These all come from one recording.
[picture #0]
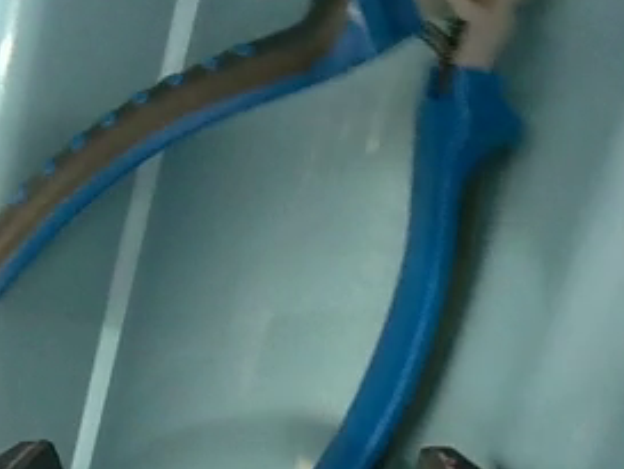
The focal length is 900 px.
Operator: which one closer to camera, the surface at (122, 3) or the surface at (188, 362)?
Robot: The surface at (122, 3).
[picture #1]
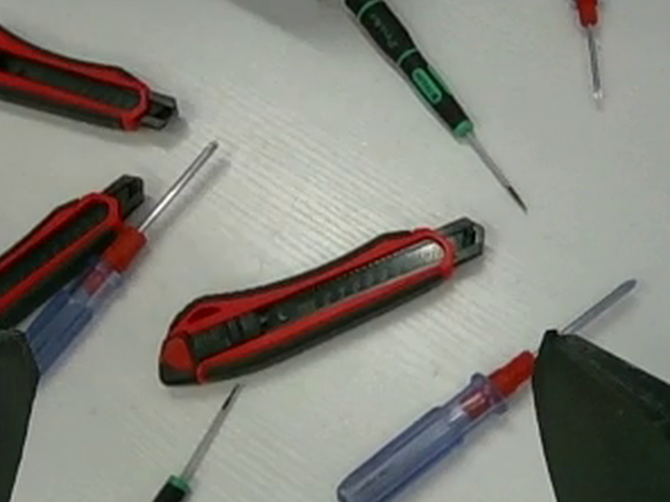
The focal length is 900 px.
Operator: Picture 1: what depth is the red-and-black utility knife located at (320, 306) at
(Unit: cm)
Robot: 40.4 cm.
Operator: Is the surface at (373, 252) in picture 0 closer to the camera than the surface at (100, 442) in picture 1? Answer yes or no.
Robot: Yes.
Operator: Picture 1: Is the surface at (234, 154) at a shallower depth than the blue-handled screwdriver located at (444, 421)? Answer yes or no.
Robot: No.
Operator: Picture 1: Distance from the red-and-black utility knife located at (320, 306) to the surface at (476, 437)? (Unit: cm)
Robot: 8.8 cm.
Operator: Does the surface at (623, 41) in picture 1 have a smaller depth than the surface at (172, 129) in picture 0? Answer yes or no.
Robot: No.
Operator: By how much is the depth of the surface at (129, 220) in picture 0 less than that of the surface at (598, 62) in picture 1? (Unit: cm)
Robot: 25.2 cm.
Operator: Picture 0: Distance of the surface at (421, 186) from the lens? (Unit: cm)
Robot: 17.0 cm.
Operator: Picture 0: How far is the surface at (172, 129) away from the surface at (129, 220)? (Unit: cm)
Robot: 3.0 cm.
